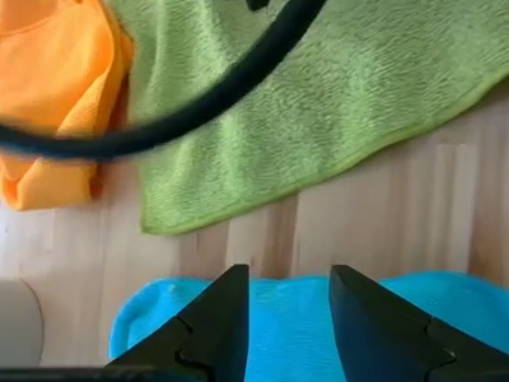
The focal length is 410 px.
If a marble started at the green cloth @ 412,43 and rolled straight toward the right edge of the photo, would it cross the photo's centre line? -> no
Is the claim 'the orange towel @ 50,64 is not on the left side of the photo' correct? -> no
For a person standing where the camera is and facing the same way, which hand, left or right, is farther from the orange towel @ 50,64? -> right
